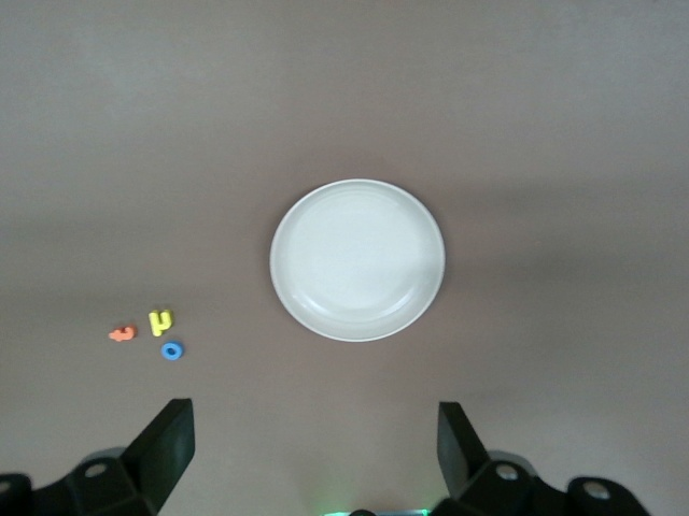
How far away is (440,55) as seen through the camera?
16.92 inches

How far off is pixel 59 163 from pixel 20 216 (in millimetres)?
84

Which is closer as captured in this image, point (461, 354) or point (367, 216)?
point (367, 216)

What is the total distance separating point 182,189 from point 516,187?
0.381 metres

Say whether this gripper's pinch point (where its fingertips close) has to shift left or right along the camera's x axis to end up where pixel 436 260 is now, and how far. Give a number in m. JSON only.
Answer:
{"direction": "right", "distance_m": 0.114}

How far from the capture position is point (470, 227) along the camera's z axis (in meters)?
0.489

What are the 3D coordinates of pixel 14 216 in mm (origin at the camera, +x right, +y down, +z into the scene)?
(-389, -51, 483)

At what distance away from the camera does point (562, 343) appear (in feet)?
1.760

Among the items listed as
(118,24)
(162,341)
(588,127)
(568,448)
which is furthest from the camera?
(568,448)

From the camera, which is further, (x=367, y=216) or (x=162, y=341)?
(x=162, y=341)

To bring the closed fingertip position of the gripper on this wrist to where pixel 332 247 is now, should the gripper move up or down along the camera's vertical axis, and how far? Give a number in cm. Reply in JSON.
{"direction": "up", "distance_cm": 7.4}

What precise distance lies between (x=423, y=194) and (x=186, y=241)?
28.3 cm

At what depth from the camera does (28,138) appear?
45.4 centimetres

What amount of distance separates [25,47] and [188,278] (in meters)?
0.291

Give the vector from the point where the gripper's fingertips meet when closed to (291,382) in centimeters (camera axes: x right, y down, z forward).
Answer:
(-6.4, 10.5, 39.5)

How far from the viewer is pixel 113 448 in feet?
1.950

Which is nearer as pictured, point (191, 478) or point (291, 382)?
point (291, 382)

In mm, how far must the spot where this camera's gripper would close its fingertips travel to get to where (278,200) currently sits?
346

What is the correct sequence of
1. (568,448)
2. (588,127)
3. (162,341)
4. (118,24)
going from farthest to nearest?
(568,448)
(162,341)
(588,127)
(118,24)

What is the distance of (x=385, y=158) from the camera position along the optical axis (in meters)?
0.464

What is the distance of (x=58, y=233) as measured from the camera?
0.490 meters

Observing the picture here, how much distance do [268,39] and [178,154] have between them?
0.157m

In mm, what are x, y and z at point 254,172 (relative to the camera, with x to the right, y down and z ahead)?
(-104, -98, 468)

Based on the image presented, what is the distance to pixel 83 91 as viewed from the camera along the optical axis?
1.442ft

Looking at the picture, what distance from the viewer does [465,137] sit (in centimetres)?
45.6

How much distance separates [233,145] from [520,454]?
57.1cm

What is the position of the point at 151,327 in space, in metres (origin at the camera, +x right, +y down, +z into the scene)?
(-0.251, 0.087, 0.530)
